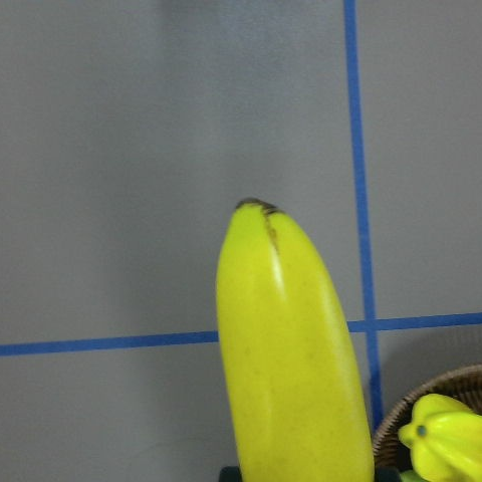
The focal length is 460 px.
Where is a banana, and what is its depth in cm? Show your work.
Pixel: (300, 424)
Edge pixels: (222, 354), (349, 333)
Apparent size = √((349 − 222)² + (354 − 333)²) = 129 px
True size ≈ 4.0 cm
Distance from the camera = focal length × true size / apparent size = 460 × 4.0 / 129 = 14.3 cm
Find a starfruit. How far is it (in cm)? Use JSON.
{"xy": [456, 444], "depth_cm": 35.5}
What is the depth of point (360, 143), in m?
0.407
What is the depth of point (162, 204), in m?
0.410
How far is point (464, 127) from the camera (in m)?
0.406
